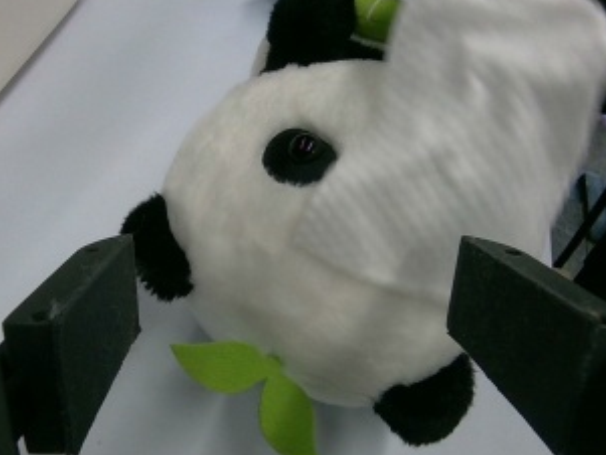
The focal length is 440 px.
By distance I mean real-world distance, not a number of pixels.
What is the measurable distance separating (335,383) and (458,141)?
8.3cm

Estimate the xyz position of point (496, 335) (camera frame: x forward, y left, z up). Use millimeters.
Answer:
(81, -34, -19)

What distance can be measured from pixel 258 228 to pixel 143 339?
0.307ft

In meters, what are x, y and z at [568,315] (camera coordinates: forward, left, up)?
(0.067, -0.038, -0.013)

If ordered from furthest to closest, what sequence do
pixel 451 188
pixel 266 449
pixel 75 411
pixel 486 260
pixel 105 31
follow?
pixel 105 31 → pixel 266 449 → pixel 451 188 → pixel 486 260 → pixel 75 411

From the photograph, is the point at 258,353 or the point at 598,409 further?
the point at 258,353

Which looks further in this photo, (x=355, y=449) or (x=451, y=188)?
(x=355, y=449)

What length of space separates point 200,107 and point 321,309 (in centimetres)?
21.1

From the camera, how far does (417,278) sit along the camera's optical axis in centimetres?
13.4

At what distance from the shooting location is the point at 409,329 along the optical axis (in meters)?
0.136

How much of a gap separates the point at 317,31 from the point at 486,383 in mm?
174

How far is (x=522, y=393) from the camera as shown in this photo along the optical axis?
74 millimetres

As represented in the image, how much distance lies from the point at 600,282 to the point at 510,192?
48.9 cm

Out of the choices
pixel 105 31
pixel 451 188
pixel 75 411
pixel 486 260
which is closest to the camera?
pixel 75 411

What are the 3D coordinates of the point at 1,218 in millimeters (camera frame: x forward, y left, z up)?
(211, 157, 5)

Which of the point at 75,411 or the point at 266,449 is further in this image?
the point at 266,449

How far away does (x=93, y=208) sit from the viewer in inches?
8.94

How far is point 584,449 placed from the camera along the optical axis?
0.216 feet

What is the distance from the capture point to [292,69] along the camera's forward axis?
6.25 inches

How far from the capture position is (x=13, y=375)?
0.058 metres

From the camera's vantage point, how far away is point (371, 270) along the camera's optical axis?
0.131m

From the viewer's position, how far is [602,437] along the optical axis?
65mm

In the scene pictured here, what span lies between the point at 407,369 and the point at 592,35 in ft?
0.366
